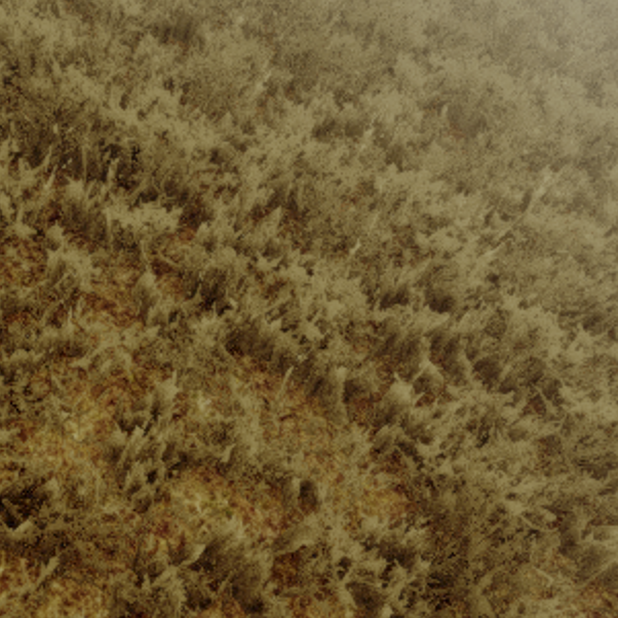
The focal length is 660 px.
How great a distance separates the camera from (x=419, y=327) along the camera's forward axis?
14.0 ft

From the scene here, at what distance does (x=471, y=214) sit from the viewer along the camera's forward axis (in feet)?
17.2

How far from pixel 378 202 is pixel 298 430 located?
198cm

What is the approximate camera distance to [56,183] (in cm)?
415

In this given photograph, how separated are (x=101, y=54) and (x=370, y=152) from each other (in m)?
2.45

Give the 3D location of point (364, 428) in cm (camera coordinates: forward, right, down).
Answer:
(403, 28, 68)

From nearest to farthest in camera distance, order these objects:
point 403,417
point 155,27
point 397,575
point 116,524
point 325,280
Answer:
point 116,524, point 397,575, point 325,280, point 403,417, point 155,27

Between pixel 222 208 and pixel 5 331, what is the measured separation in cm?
160

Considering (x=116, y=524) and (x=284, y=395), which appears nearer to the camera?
(x=116, y=524)

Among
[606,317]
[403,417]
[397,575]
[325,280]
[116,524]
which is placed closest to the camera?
[116,524]

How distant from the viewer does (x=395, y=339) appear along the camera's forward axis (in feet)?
14.2

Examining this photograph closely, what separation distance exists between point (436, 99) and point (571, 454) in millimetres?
4067

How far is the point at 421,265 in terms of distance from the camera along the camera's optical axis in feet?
14.7

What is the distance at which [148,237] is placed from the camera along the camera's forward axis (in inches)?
147

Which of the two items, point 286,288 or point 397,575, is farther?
point 286,288

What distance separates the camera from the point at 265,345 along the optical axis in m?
3.86

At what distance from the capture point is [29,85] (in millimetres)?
3557

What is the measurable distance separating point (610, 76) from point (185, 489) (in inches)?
291

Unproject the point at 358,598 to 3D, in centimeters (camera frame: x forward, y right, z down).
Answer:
(333, 19, 135)

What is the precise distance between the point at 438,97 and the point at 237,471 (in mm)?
5170

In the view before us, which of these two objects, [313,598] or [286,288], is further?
[286,288]

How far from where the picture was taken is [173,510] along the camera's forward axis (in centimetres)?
316

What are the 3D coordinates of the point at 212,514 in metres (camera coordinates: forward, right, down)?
(3.27, -0.49, 0.99)
